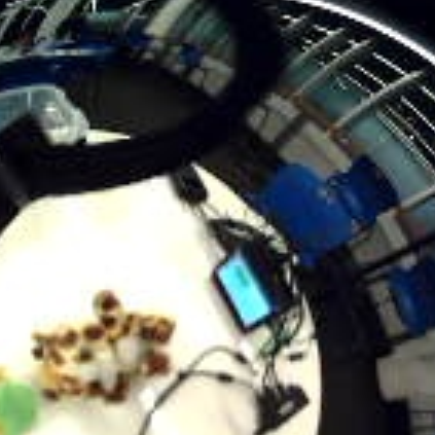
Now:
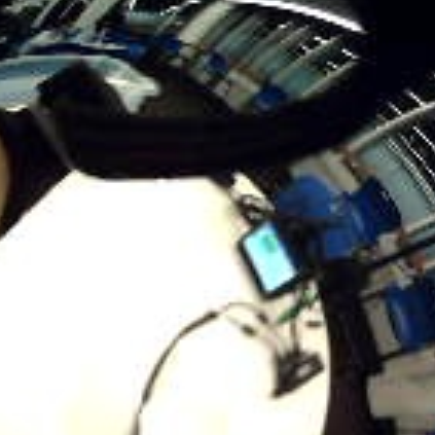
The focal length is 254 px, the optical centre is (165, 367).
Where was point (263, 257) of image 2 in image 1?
[238, 290]
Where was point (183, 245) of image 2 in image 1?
[148, 291]
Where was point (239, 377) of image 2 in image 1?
[215, 428]
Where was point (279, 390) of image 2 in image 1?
[262, 428]
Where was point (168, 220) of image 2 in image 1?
[130, 264]
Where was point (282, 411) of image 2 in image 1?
out of view
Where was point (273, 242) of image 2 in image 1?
[245, 275]
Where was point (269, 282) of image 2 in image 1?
[246, 316]
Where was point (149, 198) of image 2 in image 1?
[108, 241]
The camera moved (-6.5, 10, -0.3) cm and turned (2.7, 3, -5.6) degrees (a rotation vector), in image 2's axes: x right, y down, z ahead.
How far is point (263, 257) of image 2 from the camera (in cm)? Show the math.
Same point in image 1: (238, 290)
Lens distortion: too large to triangulate
Depth ≈ 40.1 cm
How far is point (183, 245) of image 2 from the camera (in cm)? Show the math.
Same point in image 1: (148, 291)
Lens distortion: too large to triangulate
Depth ≈ 39.0 cm
